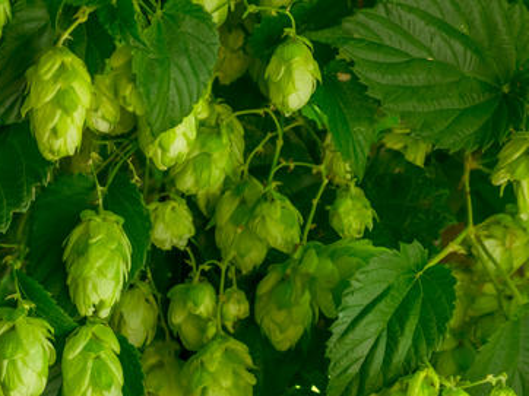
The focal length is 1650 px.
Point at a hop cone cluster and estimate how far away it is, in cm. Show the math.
Location: (97, 262)
Edge pixels: (92, 314), (101, 211)
Apparent size = √((101 − 92)² + (314 − 211)²) = 103 px
Physical size ≈ 3.4 cm
Distance from the camera = focal length × physical size / apparent size = 1650 × 3.4 / 103 = 54.5 cm
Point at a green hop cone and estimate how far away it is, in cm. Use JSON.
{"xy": [167, 390], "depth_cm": 60.6}
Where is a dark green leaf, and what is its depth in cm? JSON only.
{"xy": [387, 323], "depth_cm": 54.9}
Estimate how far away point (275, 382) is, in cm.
62.9
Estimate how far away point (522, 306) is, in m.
0.58
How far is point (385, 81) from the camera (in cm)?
56.5
